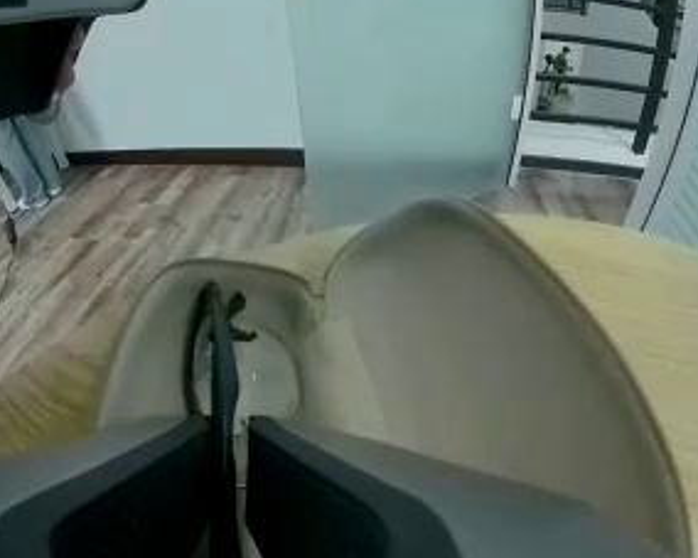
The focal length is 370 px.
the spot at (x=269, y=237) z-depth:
1.4 m
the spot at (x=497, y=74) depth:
1.2 m
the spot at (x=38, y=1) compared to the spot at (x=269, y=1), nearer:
the spot at (x=38, y=1)
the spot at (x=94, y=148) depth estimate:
1.8 m
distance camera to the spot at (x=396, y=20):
0.9 m
